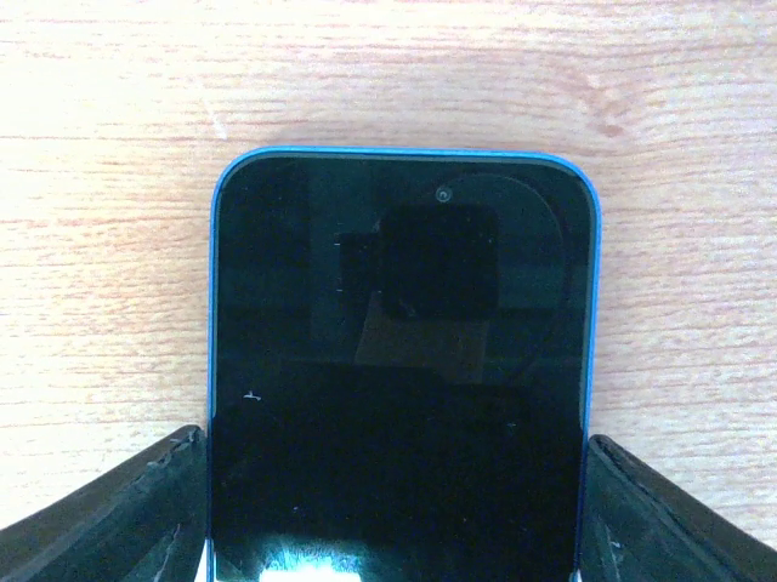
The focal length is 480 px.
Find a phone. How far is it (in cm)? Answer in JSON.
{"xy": [403, 294], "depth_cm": 8.6}
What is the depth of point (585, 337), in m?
0.087
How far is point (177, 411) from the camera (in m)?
0.098
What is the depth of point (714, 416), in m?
0.097
